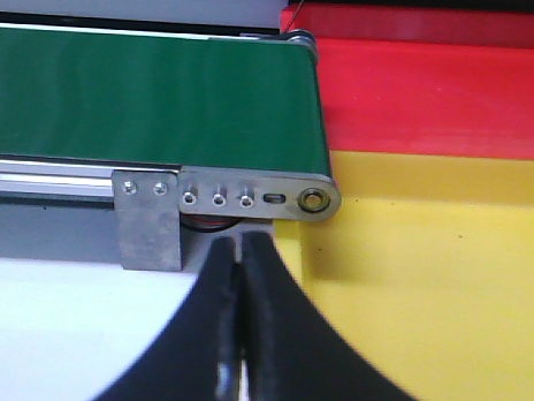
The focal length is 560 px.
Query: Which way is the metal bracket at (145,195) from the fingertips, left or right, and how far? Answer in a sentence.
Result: The left/right gap between the gripper fingers and the metal bracket at (145,195) measures 2 inches left.
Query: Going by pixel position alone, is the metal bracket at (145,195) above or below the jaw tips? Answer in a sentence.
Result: The metal bracket at (145,195) appears above the jaw tips in the photo.
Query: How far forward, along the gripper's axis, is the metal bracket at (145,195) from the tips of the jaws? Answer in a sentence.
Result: The approach depth from the fingertips to the metal bracket at (145,195) is about 6 inches.
